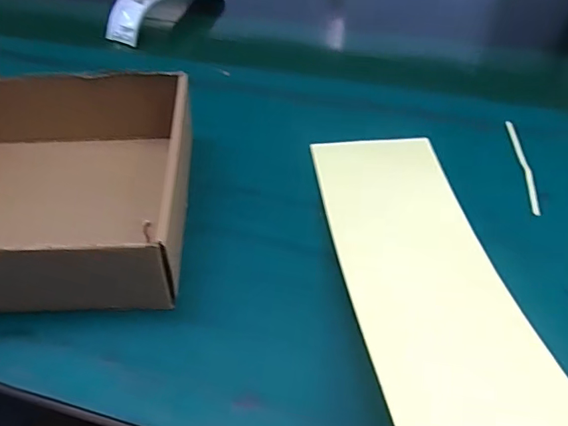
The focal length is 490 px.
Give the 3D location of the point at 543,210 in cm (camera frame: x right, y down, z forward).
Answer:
(20.7, -0.2, 40.9)

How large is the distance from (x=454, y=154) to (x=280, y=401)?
273 mm

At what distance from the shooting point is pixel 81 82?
407 millimetres

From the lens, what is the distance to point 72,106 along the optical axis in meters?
0.419

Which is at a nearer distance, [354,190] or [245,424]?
[245,424]

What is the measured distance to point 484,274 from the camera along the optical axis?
35.4 centimetres

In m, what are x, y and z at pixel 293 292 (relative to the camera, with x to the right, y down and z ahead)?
(0.006, 0.057, 0.357)

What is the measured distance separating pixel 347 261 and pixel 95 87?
259 mm

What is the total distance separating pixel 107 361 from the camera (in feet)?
1.006

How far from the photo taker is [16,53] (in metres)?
0.596

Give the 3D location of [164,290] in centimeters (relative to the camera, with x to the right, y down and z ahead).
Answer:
(-8.1, 5.2, 32.6)

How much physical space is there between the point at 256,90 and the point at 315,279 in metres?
0.237

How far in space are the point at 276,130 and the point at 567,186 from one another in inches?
9.95

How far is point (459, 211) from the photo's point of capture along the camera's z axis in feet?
1.321

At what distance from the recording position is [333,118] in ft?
1.586

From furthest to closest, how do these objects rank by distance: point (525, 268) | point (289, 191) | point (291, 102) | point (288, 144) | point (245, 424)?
1. point (291, 102)
2. point (288, 144)
3. point (289, 191)
4. point (525, 268)
5. point (245, 424)

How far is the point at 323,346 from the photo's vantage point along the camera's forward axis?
0.329 metres

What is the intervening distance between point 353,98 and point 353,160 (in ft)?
0.325

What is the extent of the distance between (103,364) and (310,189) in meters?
0.210

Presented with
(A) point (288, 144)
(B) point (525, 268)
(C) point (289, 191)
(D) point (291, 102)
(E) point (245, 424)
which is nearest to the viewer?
(E) point (245, 424)

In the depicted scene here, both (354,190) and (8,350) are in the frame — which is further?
(354,190)

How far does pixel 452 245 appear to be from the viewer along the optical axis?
0.376 meters

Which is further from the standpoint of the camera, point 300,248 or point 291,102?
point 291,102
